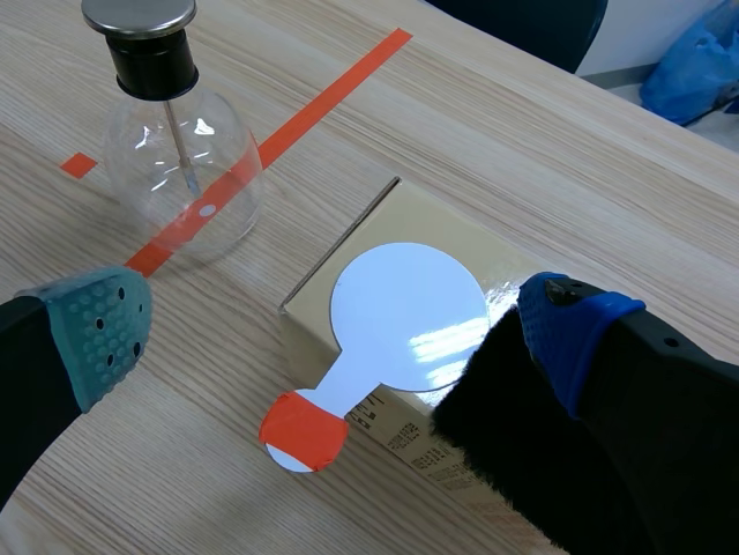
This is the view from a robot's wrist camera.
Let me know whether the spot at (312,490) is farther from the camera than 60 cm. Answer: No
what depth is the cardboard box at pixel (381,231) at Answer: ~21.9 cm
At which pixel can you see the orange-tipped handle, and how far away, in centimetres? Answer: (305,433), 17.0 cm
